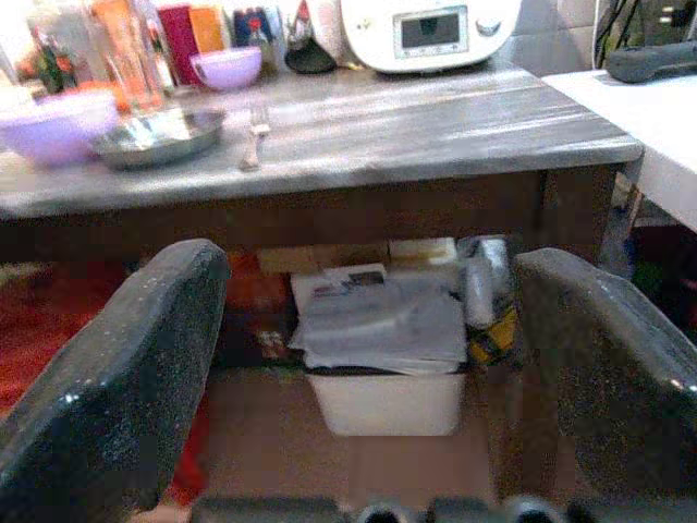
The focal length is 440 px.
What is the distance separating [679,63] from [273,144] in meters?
0.488

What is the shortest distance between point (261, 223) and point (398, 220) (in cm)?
13.5

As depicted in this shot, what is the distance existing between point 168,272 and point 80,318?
30.40 inches

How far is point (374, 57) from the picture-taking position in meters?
0.708

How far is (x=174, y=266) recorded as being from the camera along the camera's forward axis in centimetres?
8.0

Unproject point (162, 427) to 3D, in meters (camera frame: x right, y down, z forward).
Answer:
(-0.029, 0.027, 0.069)

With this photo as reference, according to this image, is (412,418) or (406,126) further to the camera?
(412,418)

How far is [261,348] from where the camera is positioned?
119.5cm

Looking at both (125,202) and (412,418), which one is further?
(412,418)

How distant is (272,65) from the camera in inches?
37.74

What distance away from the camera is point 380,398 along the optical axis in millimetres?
921

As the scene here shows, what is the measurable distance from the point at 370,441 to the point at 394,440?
0.052 metres

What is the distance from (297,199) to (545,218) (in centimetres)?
23.1

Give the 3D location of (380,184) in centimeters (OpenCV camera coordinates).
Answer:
(2.8, -6.5, 39.6)

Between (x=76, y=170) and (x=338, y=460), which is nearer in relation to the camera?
(x=76, y=170)

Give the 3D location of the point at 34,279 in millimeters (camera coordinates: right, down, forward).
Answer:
(-604, 42, 846)

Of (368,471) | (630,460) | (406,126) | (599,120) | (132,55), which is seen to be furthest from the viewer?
(368,471)

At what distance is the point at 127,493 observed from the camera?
6.2 centimetres

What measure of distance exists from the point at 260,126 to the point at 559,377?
53.7cm

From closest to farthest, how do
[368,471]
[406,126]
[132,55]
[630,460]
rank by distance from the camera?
[630,460]
[406,126]
[132,55]
[368,471]

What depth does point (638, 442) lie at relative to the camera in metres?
0.064

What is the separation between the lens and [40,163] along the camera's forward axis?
531 millimetres

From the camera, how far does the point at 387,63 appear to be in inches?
27.67
